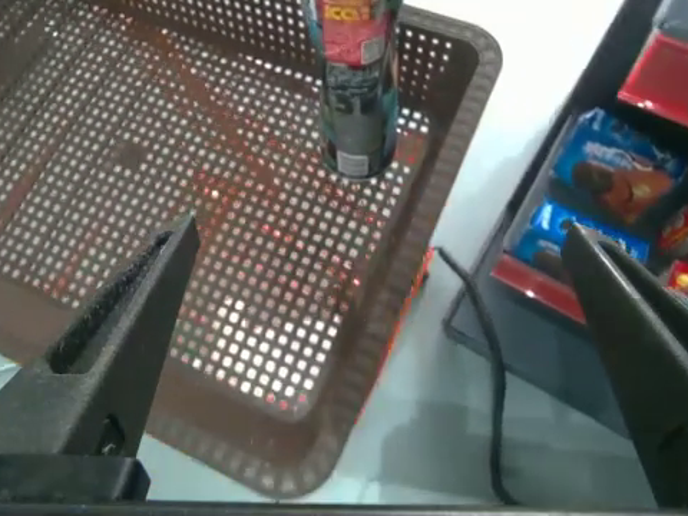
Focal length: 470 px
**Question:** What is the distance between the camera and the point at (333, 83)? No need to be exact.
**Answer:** It's about 29 centimetres away.

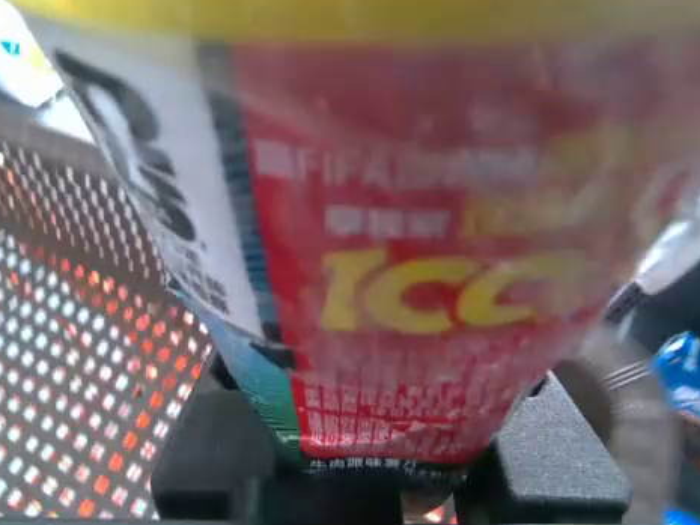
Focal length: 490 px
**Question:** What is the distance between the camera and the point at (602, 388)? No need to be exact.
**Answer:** It's about 18 centimetres away.

